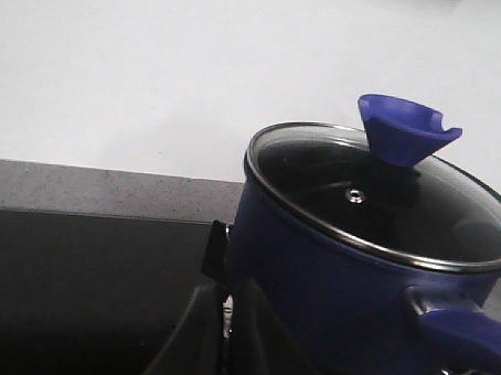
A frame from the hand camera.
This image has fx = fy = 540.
[INFO] the pot at (340, 280) depth from viewpoint: 27.3cm.
[INFO] the blue funnel-shaped knob at (405, 130) distance from lens: 28.7cm.
[INFO] width (the blue funnel-shaped knob at (405, 130)): 4.5cm.
